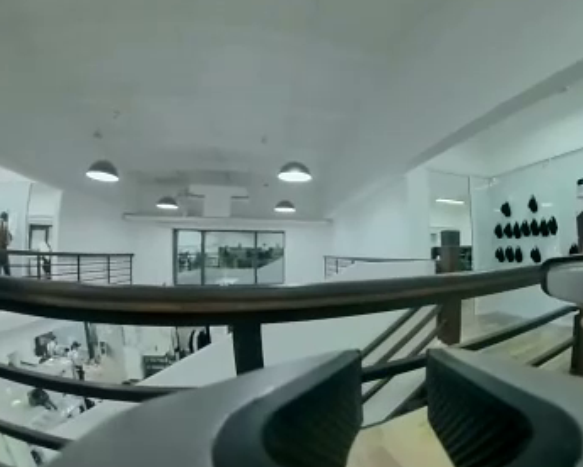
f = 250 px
I need to know if the surface at (313,342) is closer than 3.2 metres to the camera.
=> yes
Which of these two is further from the camera: the surface at (303,190), the surface at (438,180)? Tell me briefly.
=> The farther one is the surface at (303,190).
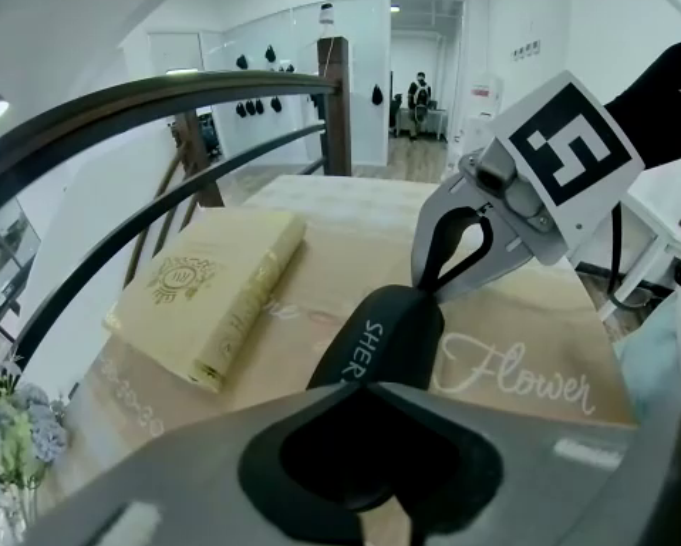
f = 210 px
I need to know if the surface at (177,168) is closer than 3 metres to the camera.
=> yes
Which of these two is further from the camera: the surface at (199,353), the surface at (279,158)? Tell me briefly.
=> The farther one is the surface at (279,158).
